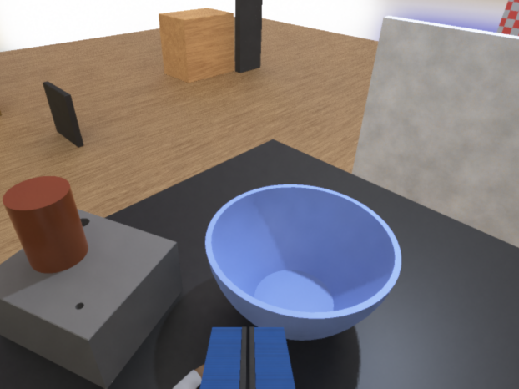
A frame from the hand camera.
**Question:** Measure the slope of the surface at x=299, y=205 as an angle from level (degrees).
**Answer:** 73 deg

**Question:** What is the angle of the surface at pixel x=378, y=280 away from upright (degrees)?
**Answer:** 21 deg

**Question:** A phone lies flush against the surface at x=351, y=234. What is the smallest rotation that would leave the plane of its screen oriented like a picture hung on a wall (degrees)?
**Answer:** 22 deg

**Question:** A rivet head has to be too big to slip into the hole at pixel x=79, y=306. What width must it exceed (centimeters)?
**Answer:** 0.5 cm

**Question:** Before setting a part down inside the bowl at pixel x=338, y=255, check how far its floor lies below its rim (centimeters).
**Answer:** 6.6 cm

